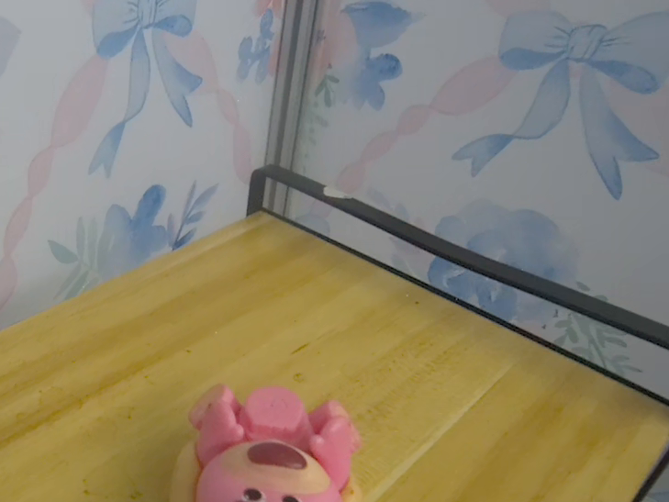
I'd like the distance from the camera to point (199, 9). Give it in cm. Round it. -> 64 cm
How much farther into the scene does point (625, 497) lie than point (224, 459), in cm? Round it. -> 7 cm
How far is point (295, 103) from me, looking through this camera, in cm? Round it. -> 83 cm
How much more distant than point (566, 399) is point (249, 94), in cm? Round it. -> 51 cm
Quick one: depth of point (271, 78), in cm? Round it. -> 80 cm
